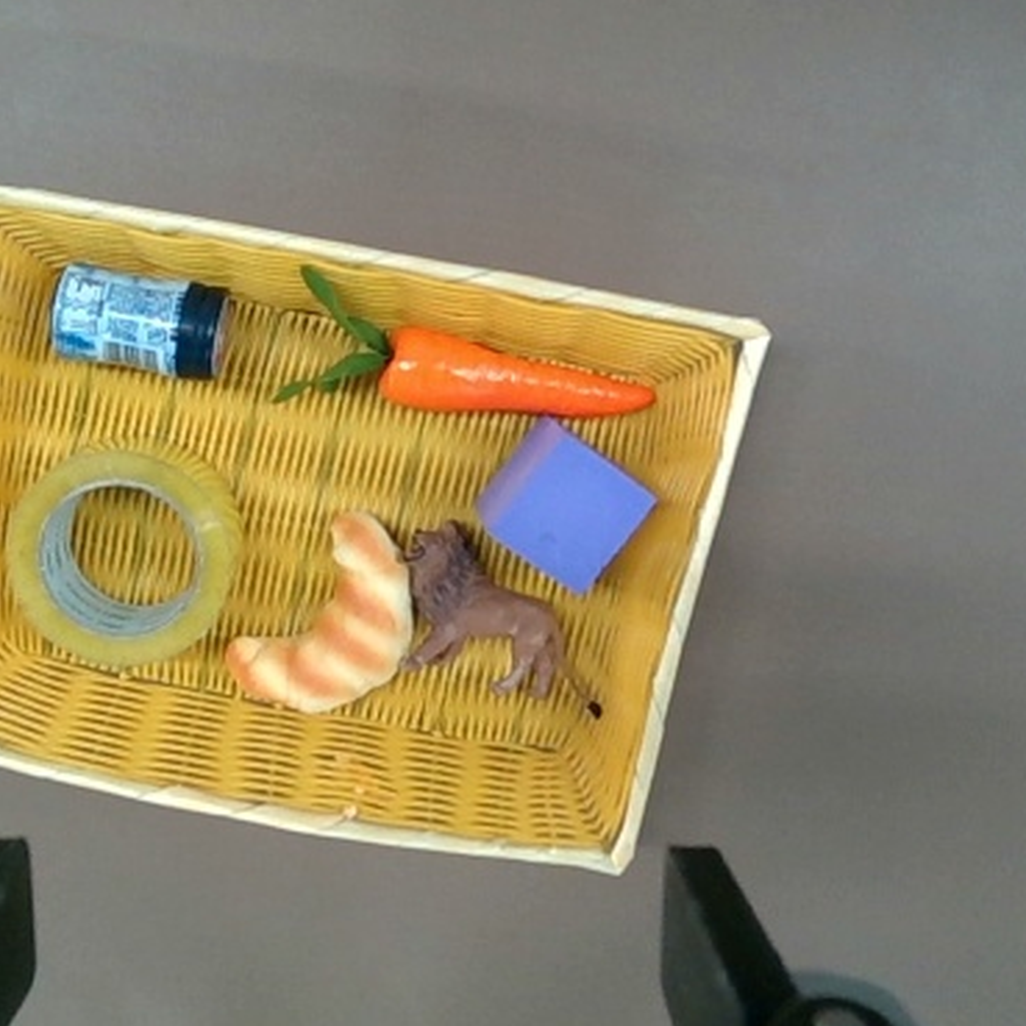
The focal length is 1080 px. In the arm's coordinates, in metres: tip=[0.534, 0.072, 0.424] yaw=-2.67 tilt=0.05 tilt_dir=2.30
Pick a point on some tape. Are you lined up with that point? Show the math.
Tape: pixel (104, 629)
Spot straight below the gripper: (390, 460)
Gap right in the image ≈ -0.146 m
Gap up in the image ≈ -0.080 m
Image right, in the arm's axes = (cos(yaw), sin(yaw)) = (cos(-2.67), sin(-2.67)) = (-0.891, -0.454)
Image up, in the arm's axes = (-sin(yaw), cos(yaw)) = (0.454, -0.891)
Move = gap right × image right + gap up × image up = -0.146 × (-0.891, -0.454) + (-0.080) × (0.454, -0.891) = (0.094, 0.138) m
New position = tip + move = (0.534, 0.072) + (0.094, 0.138) = (0.628, 0.210) m
Distance to move = √(0.094² + 0.138²) = 0.167 m
Lined up (within 0.02 m)? 0.167 ≥ 0.02, so no
